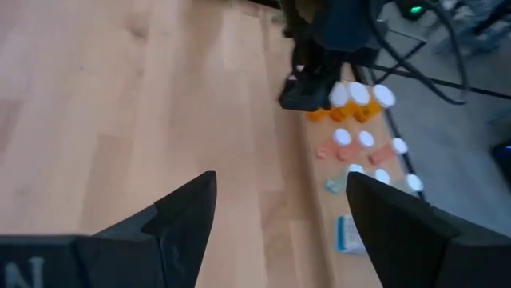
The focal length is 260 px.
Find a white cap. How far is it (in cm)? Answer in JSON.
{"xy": [384, 95], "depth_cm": 45.8}
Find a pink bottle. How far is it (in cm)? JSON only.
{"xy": [396, 147], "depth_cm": 41.7}
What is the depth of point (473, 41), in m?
3.239
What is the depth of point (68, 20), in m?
0.432
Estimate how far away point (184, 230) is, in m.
0.077
